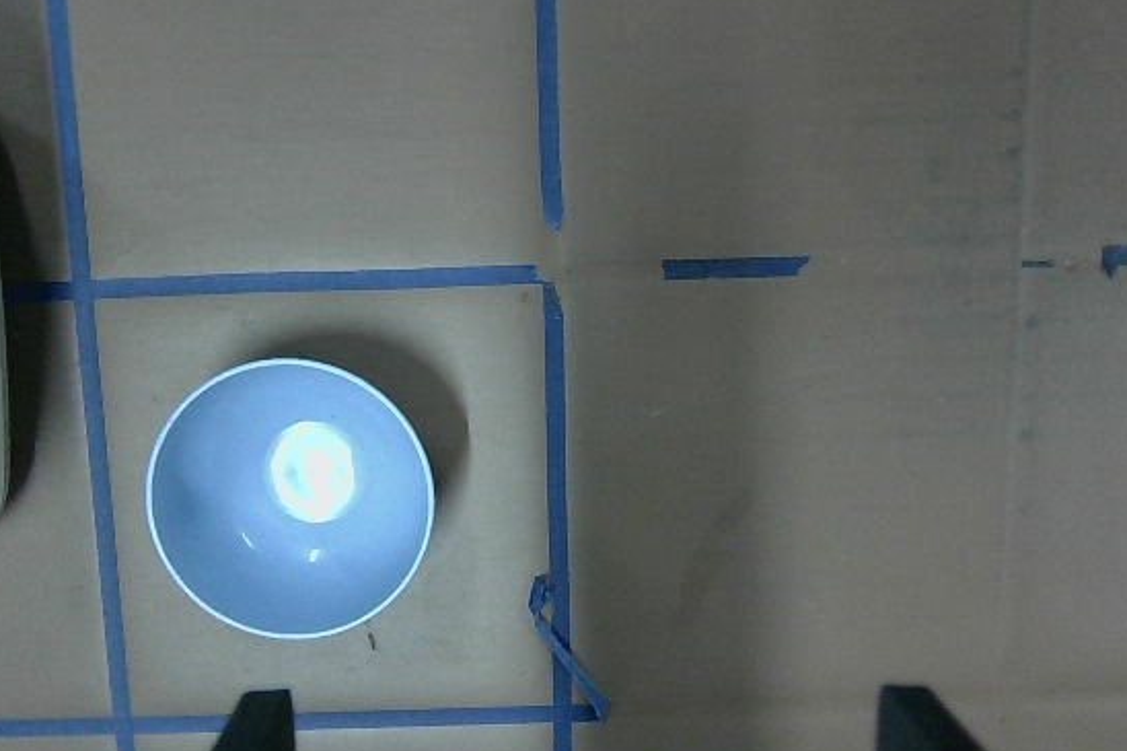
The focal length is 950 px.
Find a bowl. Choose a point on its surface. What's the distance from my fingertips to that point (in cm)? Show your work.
Where the fingertips would meet: pixel (591, 697), depth ≈ 16.0 cm
Bowl: pixel (291, 484), depth ≈ 49.5 cm
Ahead = object depth − fingertip depth = 49.5 − 16.0 = 33.5 cm
Right of the fingertips ≈ -13.1 cm
Down from the fingertips ≈ 1.1 cm
Distance = √(ahead² + right² + down²) = √(33.5² + (-13.1)² + 1.1²) = 36.0 cm
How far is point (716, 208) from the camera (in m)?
0.479
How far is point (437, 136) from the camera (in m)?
0.474
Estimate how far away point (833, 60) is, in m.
0.468
